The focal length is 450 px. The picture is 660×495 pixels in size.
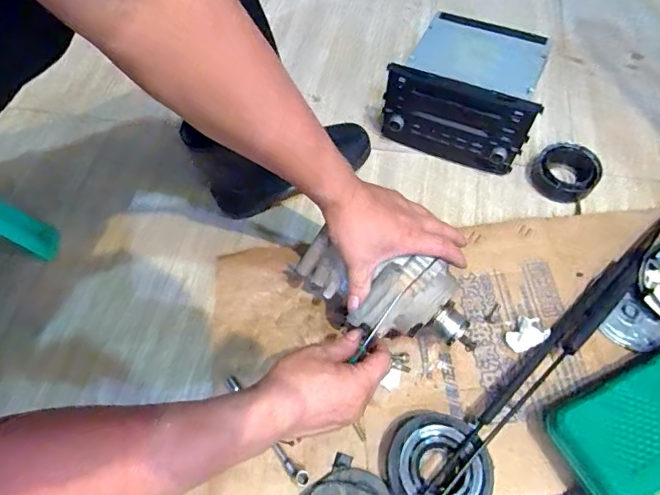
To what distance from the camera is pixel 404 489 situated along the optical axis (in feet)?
1.47

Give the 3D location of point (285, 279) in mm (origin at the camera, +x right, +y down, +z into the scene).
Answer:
(-60, 44, 602)

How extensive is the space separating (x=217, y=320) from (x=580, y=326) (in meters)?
0.45

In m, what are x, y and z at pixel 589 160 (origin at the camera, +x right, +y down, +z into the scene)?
(0.384, -0.128, 0.666)

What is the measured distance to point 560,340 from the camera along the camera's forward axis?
53.1 cm

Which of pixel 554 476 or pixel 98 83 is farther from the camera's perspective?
pixel 98 83

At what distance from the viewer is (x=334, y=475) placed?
0.48m

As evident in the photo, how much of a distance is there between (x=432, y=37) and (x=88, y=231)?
23.73 inches

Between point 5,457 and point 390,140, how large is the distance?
2.016ft

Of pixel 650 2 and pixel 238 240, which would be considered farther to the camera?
pixel 650 2

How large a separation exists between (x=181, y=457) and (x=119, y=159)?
1.951 feet

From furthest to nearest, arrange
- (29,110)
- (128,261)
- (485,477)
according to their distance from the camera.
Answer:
(29,110), (128,261), (485,477)

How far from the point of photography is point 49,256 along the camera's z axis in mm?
631

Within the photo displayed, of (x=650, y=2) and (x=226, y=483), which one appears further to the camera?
(x=650, y=2)

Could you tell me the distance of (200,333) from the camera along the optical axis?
22.85 inches

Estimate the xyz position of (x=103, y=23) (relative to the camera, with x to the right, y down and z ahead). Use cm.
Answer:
(-13.5, -13.4, 26.8)

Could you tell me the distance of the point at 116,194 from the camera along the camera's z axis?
2.372ft

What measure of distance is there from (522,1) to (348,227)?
2.626ft

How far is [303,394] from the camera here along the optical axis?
0.37m

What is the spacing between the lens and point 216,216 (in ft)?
2.21

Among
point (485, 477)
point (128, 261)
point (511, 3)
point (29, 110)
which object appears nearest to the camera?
point (485, 477)

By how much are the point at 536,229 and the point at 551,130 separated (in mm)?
213

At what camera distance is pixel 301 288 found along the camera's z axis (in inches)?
23.46
